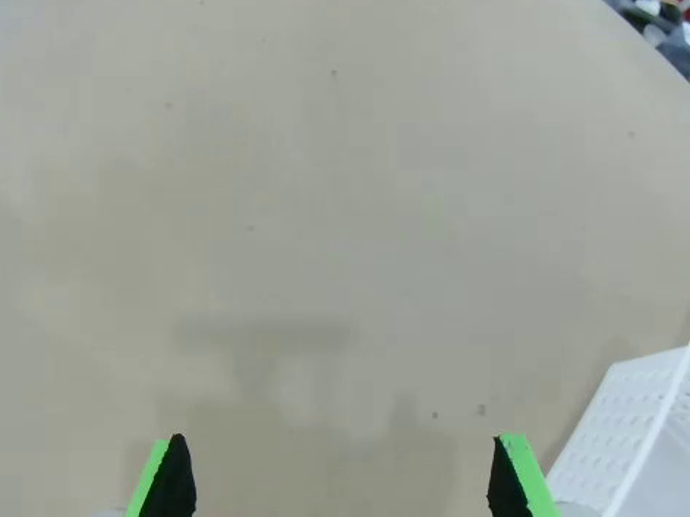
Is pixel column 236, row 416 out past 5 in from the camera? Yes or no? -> Yes.
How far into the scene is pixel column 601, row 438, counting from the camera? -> About 23.2 cm from the camera.
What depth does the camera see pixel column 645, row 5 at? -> It's about 151.1 cm away.
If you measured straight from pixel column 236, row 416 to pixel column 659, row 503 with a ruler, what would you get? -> 25.7 cm
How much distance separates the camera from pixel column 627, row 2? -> Roughly 152.2 cm.
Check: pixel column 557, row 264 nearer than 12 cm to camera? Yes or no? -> No.
